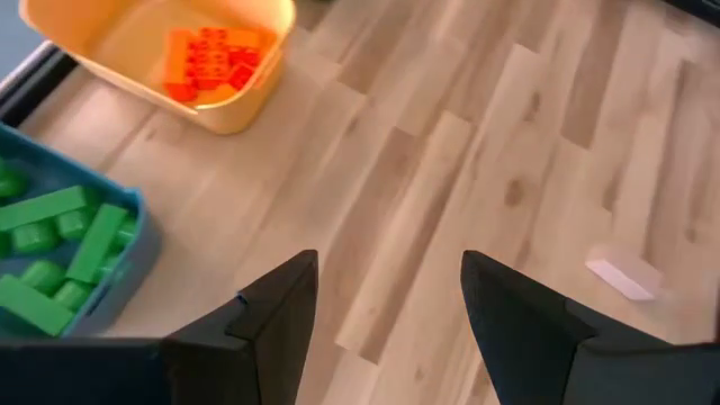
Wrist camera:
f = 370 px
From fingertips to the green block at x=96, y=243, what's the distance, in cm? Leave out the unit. 29.3
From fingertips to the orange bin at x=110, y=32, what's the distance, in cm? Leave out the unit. 43.7
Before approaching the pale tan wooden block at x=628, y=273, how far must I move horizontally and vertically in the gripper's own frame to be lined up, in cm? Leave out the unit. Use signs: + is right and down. 25.3, 13.0
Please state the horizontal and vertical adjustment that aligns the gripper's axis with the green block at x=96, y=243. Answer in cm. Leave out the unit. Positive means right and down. -22.8, 7.4
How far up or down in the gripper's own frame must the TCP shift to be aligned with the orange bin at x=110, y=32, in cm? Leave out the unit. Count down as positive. -9.8
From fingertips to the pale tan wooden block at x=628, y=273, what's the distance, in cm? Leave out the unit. 35.8
